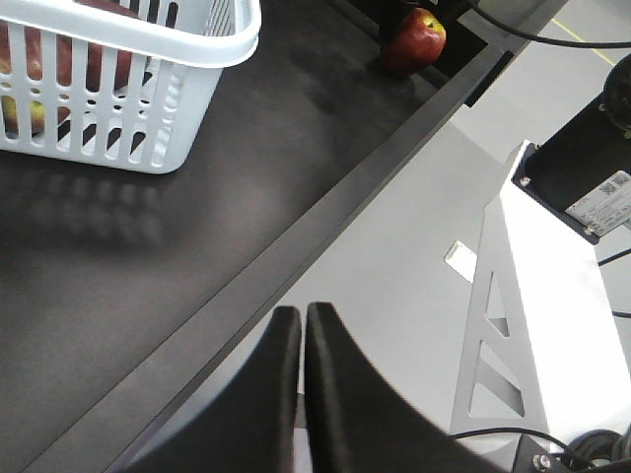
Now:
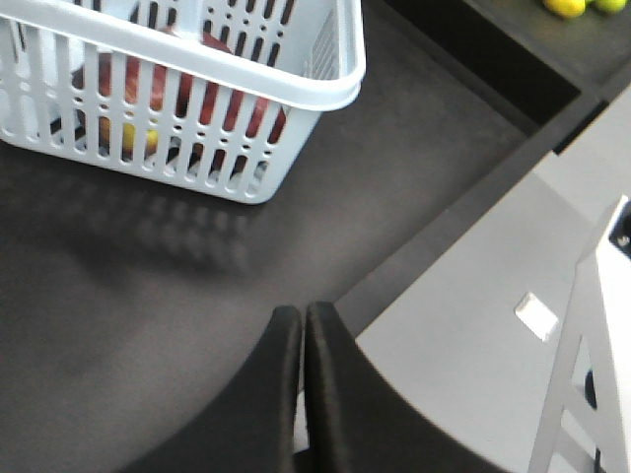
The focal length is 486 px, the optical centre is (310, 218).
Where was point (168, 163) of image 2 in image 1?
[60, 136]
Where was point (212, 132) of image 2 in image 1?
[103, 99]
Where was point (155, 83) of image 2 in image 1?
[29, 48]
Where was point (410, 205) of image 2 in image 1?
[328, 164]
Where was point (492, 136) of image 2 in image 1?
[405, 91]
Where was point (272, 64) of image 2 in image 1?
[172, 25]
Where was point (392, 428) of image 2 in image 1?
on the gripper
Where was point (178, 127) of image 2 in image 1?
[65, 96]
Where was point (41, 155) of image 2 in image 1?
out of view
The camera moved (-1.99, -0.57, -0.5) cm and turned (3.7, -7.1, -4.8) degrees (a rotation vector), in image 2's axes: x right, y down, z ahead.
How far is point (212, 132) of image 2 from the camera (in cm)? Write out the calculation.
In image 1: (103, 99)
Lens distortion: small
With the camera's turn undone = (103, 99) rotated by (-3.7, 7.1, 4.8) degrees = (182, 123)
Disparity in x = 182 − 212 = -30 px
Pixels from centre = 182 − 310 = -128 px
Depth = (focal length × move right − pixels from centre × move ahead) / disparity = (486 × (-1.99) − (-128) × (-0.5)) / (-30) = (-967.14 − 64) / (-30) = -1031.14 / (-30) = 34.4 cm
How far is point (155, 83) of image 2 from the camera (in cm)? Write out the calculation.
In image 1: (29, 48)
Lens distortion: small
With the camera's turn undone = (29, 48) rotated by (-3.7, 7.1, 4.8) degrees = (121, 73)
Disparity in x = 121 − 155 = -34 px
Pixels from centre = 121 − 310 = -189 px
Depth = (focal length × move right − pixels from centre × move ahead) / disparity = (486 × (-1.99) − (-189) × (-0.5)) / (-34) = (-967.14 − 94.5) / (-34) = -1061.64 / (-34) = 31.2 cm
